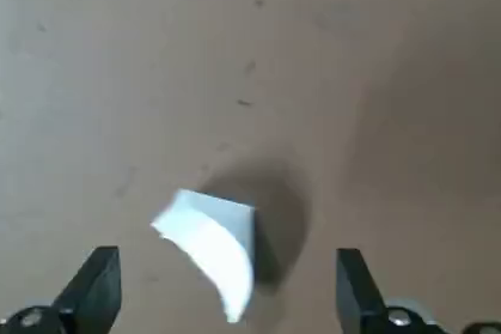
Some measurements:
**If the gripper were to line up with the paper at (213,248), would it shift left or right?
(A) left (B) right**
A

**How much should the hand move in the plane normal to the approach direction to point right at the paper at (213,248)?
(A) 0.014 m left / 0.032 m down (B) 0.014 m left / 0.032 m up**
A

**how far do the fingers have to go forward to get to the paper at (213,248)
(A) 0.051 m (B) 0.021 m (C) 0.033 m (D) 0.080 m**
D

